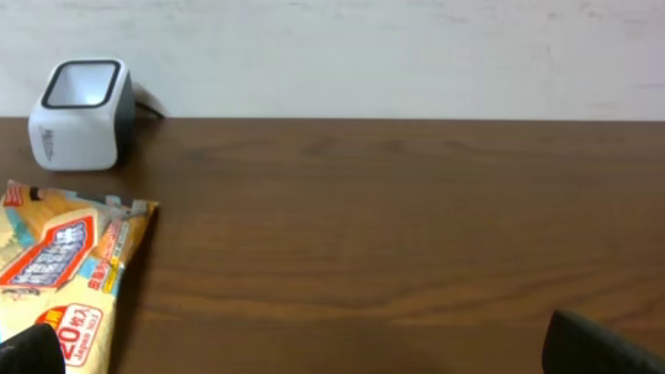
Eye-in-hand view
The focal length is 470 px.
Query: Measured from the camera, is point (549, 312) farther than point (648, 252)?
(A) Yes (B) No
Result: B
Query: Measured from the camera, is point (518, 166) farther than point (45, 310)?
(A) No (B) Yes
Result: B
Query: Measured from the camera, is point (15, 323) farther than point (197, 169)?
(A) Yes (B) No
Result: B
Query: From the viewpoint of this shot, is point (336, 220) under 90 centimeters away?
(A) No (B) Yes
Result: B
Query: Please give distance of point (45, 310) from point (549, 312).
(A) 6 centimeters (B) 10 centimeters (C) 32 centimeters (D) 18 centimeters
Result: C
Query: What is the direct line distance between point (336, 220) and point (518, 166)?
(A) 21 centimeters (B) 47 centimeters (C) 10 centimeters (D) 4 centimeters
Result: A
